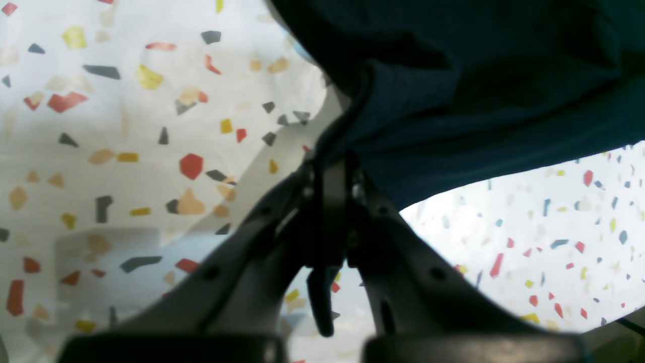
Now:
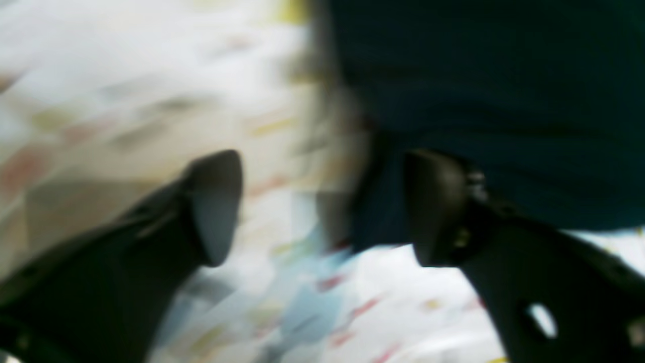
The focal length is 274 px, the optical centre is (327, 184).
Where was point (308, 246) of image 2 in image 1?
hidden
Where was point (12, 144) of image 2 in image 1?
[188, 154]
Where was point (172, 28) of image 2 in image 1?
[280, 80]
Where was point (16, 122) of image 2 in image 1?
[191, 141]
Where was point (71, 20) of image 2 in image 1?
[225, 80]
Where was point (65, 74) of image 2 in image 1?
[220, 111]
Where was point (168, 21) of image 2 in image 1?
[277, 76]
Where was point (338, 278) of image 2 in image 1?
hidden
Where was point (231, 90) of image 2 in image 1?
[313, 114]
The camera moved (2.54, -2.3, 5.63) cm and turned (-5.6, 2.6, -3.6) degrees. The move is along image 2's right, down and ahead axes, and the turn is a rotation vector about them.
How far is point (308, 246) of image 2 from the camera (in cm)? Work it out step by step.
In image 1: hidden, so can't triangulate
Estimated depth ≈ 13.3 cm
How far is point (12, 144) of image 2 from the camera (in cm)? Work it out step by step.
In image 1: (188, 154)
Lens distortion: too large to triangulate
Estimated depth ≈ 9.3 cm
